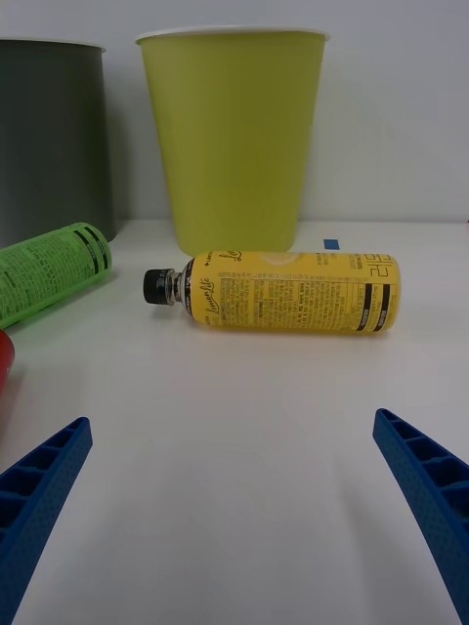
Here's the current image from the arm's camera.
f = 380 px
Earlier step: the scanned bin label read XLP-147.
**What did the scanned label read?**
The scanned bin label read XLP-147.

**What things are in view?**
Two bins, yellow and green bottles, a red object, blue gripper fingers

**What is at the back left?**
It is a dark gray bin.

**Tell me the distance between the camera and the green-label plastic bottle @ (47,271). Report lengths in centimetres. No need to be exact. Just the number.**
34

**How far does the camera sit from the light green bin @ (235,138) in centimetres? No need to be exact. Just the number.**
38

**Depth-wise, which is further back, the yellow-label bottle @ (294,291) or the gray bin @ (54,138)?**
gray bin

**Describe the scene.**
A yellow bottle with a black cap lies on its side on a white surface, with a green labelled object and part of a red object to the left. A dark gray bin and a yellow-green bin stand behind them against a white wall. Two blue gripper fingers reach in from the lower corners.

